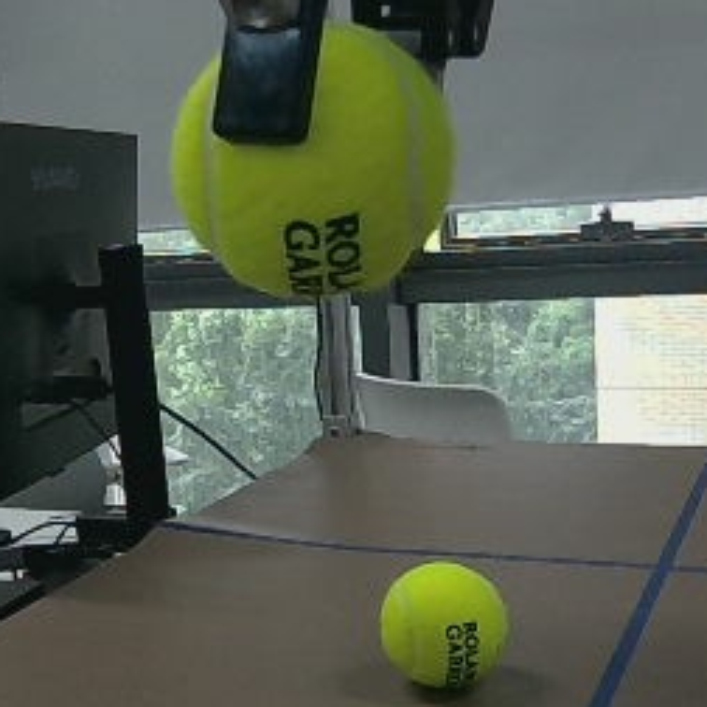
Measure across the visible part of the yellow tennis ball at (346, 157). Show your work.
Physical size ≈ 6.3 cm
Endpoints: (184, 207), (450, 126)
Apparent size = √((450 − 184)² + (207 − 126)²) = 278 px
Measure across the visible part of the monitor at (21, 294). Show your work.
Physical size ≈ 31.2 cm
Endpoints: (15, 125), (29, 484)
Apparent size = √((29 − 15)² + (484 − 125)²) = 359 px
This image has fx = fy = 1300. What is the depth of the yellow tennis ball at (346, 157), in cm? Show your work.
Distance from the camera = focal length × physical size / apparent size = 1300 × 6.3 / 278 = 29.5 cm
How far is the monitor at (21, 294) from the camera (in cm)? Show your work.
Distance from the camera = focal length × physical size / apparent size = 1300 × 31.2 / 359 = 113.0 cm
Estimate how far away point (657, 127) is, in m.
2.410
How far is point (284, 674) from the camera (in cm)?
75.2
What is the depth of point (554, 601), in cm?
84.7
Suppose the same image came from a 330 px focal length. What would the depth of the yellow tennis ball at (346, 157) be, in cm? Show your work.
Distance from the camera = focal length × physical size / apparent size = 330 × 6.3 / 278 = 7.5 cm
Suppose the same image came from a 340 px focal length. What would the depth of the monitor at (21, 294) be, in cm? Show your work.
Distance from the camera = focal length × physical size / apparent size = 340 × 31.2 / 359 = 29.5 cm
